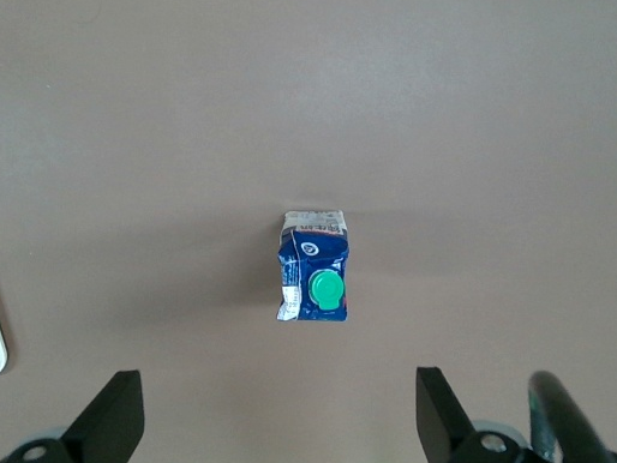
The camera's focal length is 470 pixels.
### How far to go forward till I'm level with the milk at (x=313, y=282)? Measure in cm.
About 25.6 centimetres.

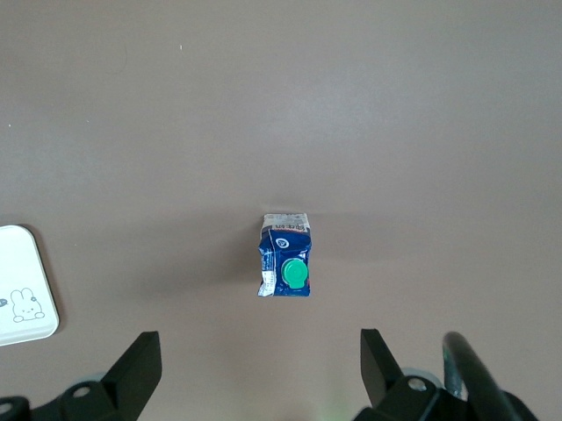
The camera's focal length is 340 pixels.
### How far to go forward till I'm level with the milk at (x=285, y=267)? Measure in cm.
About 24.9 centimetres.

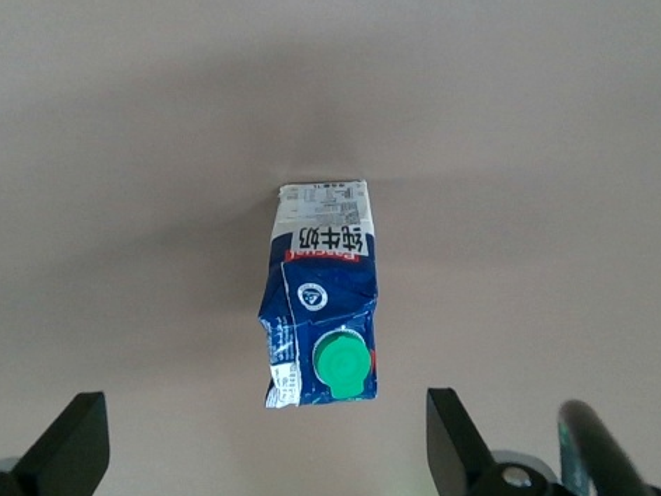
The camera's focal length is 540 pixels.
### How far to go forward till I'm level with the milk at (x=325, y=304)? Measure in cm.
About 14.3 centimetres.

